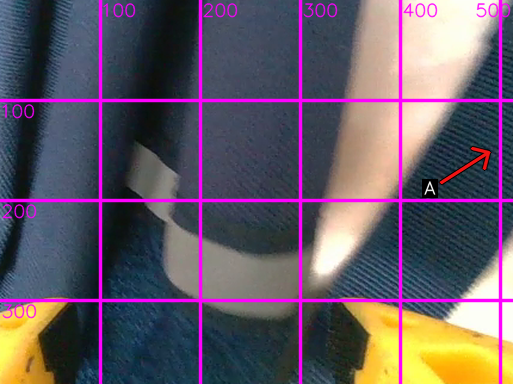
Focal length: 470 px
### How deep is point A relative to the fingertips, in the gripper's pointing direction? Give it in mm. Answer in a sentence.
Ignoring sideways offset, point A is ahead of the fingertips along the gripper's axis by 20 mm.

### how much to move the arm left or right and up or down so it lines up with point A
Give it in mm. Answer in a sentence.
To point right at point A, I need to shift 61 mm right and 28 mm up.

